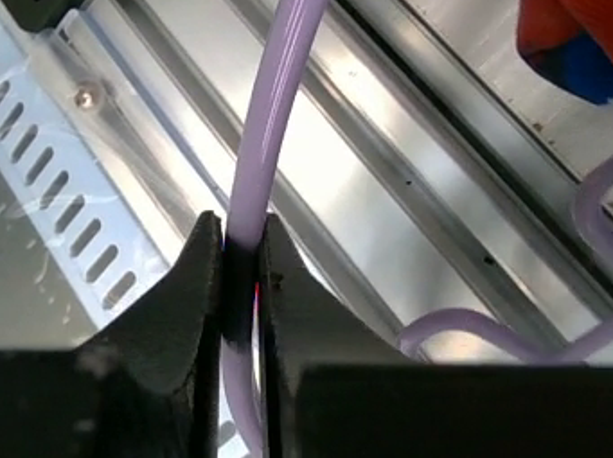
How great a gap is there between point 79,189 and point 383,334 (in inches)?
4.45

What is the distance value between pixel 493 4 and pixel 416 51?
0.02 m

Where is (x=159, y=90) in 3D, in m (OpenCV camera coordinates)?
(-0.046, -0.043, 0.214)

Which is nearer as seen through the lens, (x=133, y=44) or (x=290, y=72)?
(x=290, y=72)

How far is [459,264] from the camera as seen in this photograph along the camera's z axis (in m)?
0.18

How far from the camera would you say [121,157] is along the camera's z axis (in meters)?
0.22

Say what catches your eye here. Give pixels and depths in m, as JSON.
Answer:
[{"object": "aluminium rail", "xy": [216, 81], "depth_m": 0.204}]

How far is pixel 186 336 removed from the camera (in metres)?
0.09

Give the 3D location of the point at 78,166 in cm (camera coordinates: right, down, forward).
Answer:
(-7.7, -2.1, 23.1)

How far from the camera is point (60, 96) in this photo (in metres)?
0.23

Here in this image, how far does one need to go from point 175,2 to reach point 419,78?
0.08 meters

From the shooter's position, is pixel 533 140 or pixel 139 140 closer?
pixel 533 140

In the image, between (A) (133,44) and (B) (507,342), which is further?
(A) (133,44)

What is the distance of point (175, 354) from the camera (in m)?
0.08

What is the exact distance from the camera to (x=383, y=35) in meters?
0.18

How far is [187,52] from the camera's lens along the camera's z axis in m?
0.21

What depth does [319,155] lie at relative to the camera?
190 millimetres

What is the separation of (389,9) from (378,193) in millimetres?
47
